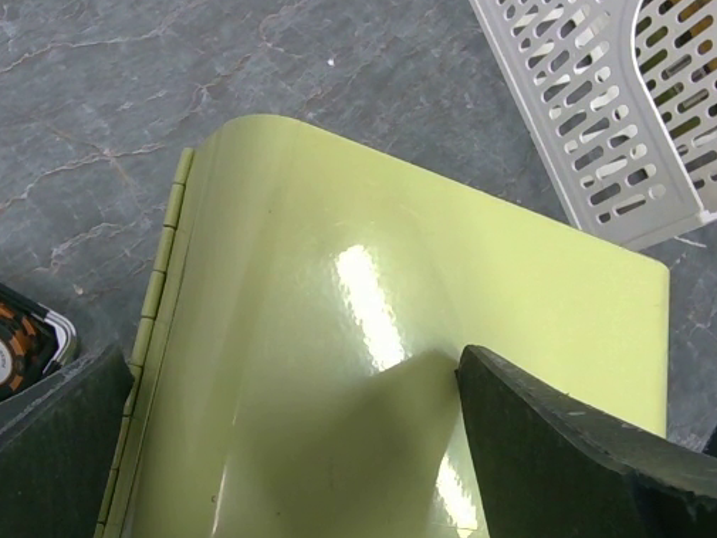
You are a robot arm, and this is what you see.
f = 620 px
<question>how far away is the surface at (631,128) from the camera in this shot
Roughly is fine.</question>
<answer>41cm</answer>
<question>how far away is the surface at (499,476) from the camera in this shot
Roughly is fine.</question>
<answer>12cm</answer>
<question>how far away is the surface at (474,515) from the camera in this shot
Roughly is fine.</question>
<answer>15cm</answer>
